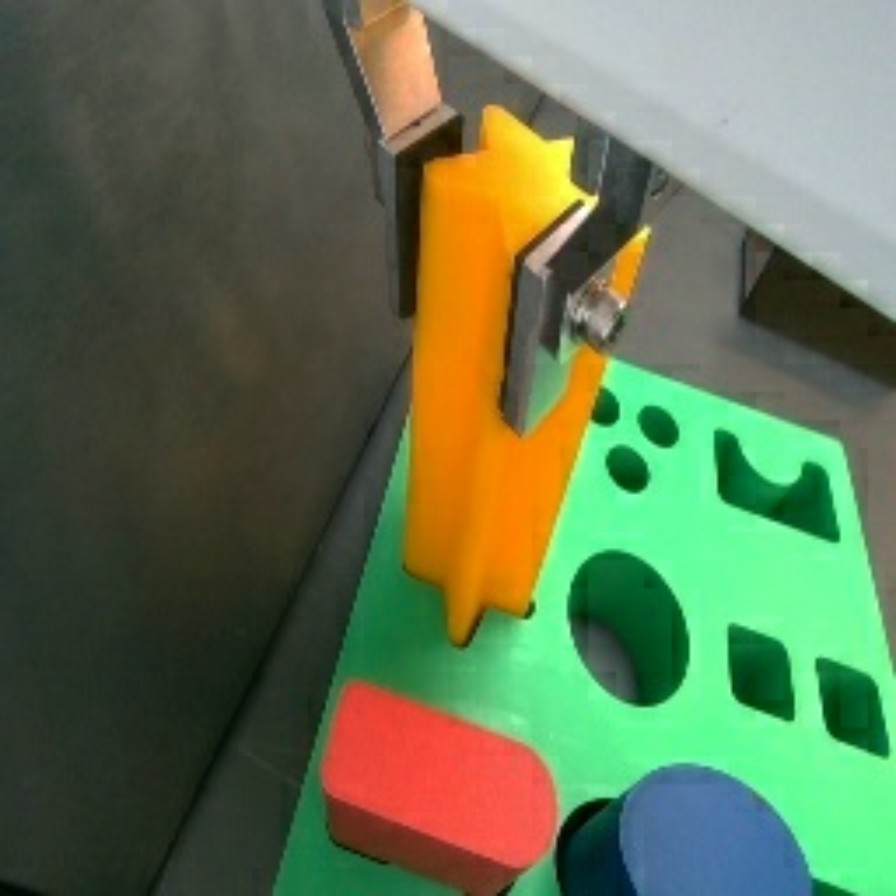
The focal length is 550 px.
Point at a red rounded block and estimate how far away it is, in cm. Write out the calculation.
Position in the image: (428, 792)
Edge pixels: (327, 754), (550, 837)
Apparent size = sqrt((550 - 327)^2 + (837 - 754)^2) = 238 px
Physical size: about 6.3 cm
Depth = focal length * physical size / apparent size = 550 * 6.3 / 238 = 14.6 cm
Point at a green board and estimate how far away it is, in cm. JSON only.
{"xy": [715, 544], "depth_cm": 25.3}
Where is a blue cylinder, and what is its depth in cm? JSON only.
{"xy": [680, 827], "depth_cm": 15.0}
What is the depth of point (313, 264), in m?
0.29
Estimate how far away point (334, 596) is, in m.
0.27
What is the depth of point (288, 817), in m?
0.23
